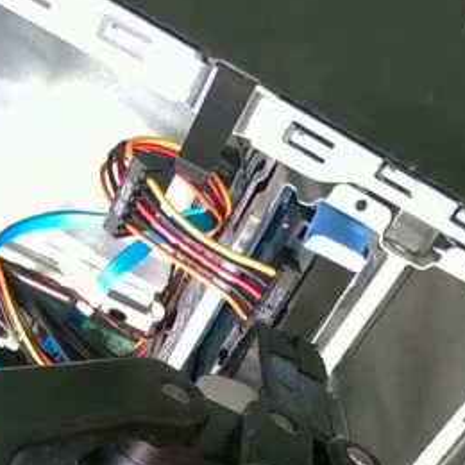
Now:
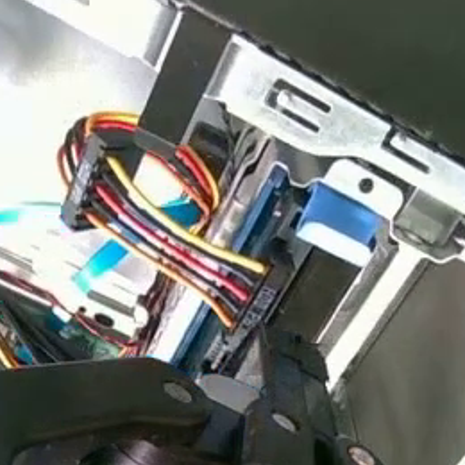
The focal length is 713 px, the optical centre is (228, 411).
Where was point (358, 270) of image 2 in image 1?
[353, 275]
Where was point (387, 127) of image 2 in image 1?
[379, 161]
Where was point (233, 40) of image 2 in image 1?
[257, 89]
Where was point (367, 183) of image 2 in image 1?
[362, 203]
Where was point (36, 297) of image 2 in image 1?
[57, 294]
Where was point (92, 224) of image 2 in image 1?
[130, 232]
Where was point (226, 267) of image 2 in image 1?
[243, 270]
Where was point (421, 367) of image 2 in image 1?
[405, 360]
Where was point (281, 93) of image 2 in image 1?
[295, 133]
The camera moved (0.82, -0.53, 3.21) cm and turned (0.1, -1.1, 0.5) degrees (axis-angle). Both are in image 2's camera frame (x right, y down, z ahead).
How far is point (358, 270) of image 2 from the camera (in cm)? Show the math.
Match in image 1: (353, 275)
Lens distortion: small
Corrected for the turn = (353, 275) rotated by (-0.1, 1.1, -0.5) degrees = (366, 275)
Disparity in x = 366 - 358 = 8 px, too small to triangulate
Depth by eye ≈ 16.6 cm
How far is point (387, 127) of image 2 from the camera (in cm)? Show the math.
Match in image 1: (379, 161)
Lens distortion: small
Corrected for the turn = (379, 161) rotated by (-0.1, 1.1, -0.5) degrees = (391, 160)
Disparity in y = 160 - 127 = 33 px
Pixels from centre = 160 - 411 = -251 px
Depth = (focal length · move down - pixels from centre · move ahead) / disparity = (713 · (-0.53) - (-251) · 3.21) / 33 = (-377.89 - (-805.71)) / 33 = 427.82 / 33 = 13.0 cm
